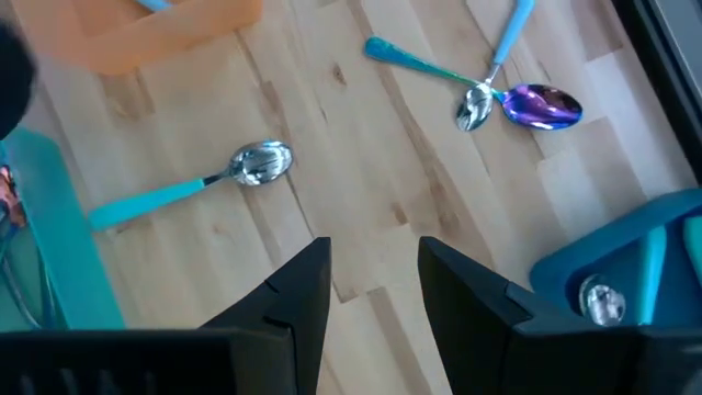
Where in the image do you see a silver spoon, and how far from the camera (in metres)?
[598, 301], 0.311 metres

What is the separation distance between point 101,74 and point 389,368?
38.8 centimetres

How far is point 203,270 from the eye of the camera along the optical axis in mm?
331

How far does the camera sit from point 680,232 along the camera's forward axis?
33.6 centimetres

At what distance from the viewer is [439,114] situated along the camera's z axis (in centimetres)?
34.1

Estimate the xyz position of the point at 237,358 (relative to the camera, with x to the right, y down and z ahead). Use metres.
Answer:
(-0.011, 0.016, 0.034)

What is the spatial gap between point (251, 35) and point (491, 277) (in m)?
0.339

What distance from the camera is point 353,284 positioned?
0.332 metres

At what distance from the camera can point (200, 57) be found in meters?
0.341

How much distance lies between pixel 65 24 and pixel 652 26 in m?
0.557

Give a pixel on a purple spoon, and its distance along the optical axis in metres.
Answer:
(542, 106), 0.321 metres

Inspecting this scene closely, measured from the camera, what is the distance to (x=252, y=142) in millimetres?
338

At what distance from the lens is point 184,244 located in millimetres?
332

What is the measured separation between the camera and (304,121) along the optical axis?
33.9cm

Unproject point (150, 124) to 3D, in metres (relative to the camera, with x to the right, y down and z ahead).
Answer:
(-0.188, -0.068, 0.337)

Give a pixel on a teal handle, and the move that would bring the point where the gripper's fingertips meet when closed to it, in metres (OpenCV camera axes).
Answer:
[156,203], offset (-0.186, -0.012, 0.214)

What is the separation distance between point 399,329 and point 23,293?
34.6cm
